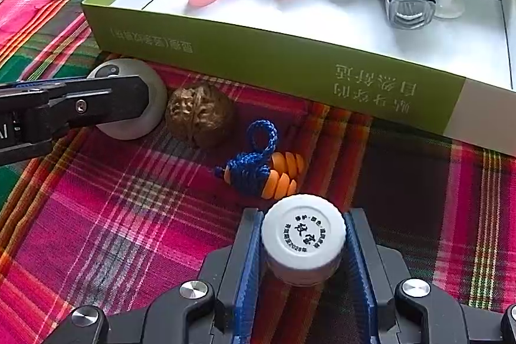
If the wrist camera rolled 180 degrees about its lens axis, on which side of the walnut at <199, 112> would the white cap at <303, 229> appear, right or left?
Options: left | right
Answer: left
With a gradient filter shading the lower part of the frame, which of the white cap at <303, 229> or the walnut receives heavier shading?
Options: the walnut | the white cap
Answer: the white cap
If the plaid cloth at <71, 227> had to be moved to sit on the centre marker, should it go left or right?
Options: left | right
Answer: right
Quick one: tapping the white cap at <303, 229> to move it farther from the walnut. right or left side, as seen in the image?
Options: left | right
Answer: left
When the plaid cloth at <71, 227> is dragged toward the photo's centre, which side of it trails, right or left?
Options: left | right
Answer: left
